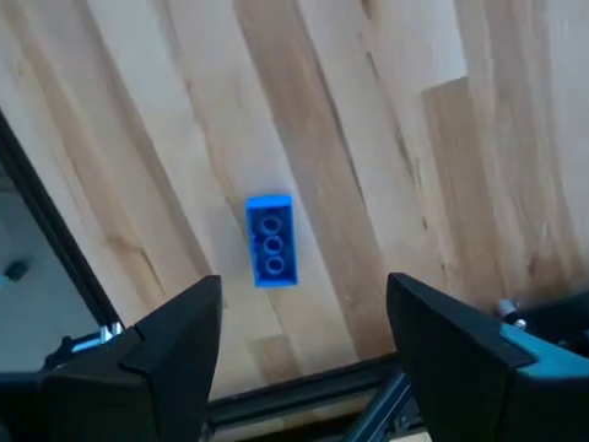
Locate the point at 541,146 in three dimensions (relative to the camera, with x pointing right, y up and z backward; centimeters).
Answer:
(17.4, 5.2, -28.9)

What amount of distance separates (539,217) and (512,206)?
23mm

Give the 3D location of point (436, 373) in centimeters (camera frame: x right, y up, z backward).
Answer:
(2.9, -3.1, -8.2)

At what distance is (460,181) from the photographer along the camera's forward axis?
0.297 meters

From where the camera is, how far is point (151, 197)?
299 mm

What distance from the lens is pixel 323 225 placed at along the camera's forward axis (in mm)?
308

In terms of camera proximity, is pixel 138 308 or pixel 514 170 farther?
pixel 138 308

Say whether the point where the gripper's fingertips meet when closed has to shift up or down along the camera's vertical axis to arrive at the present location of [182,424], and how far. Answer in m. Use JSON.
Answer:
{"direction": "down", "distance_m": 0.019}

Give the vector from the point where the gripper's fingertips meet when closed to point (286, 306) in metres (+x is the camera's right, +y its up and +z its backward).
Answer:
(-0.011, -0.053, -0.223)

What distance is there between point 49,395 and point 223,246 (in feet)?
0.919

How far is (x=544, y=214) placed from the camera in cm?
30.6

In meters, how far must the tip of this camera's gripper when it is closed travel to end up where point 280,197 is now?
0.185

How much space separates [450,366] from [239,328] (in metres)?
0.282

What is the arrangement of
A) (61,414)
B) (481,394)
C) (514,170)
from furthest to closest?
(514,170)
(481,394)
(61,414)

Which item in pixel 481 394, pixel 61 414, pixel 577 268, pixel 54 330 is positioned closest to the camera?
pixel 61 414

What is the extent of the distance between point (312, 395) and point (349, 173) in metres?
0.201

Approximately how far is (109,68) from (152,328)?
253 millimetres

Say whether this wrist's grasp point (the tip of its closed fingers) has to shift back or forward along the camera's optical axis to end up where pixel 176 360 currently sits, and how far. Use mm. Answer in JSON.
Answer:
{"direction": "back", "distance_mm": 42}

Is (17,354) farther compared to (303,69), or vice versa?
(17,354)

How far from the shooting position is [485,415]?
67 millimetres

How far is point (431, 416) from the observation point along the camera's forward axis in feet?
0.279

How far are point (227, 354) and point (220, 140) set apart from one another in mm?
188

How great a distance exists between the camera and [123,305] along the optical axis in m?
0.330

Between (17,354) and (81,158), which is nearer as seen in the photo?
(81,158)

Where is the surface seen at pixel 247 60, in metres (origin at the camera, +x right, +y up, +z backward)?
(-0.032, 0.108, -0.267)

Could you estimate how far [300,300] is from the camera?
331 mm

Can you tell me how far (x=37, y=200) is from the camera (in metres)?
0.298
